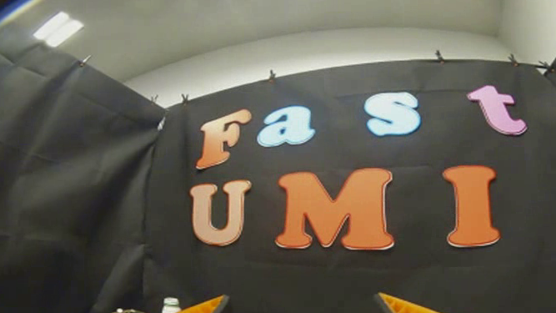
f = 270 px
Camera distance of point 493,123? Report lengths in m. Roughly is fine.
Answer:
About 0.67 metres
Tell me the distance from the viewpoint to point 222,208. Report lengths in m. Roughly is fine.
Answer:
About 0.97 metres
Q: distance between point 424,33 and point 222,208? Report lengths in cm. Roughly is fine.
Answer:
About 212 centimetres
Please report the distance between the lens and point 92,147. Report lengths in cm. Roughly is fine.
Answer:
About 98 centimetres
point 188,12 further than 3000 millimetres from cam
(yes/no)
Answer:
No
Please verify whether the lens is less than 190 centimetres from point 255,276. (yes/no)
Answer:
Yes
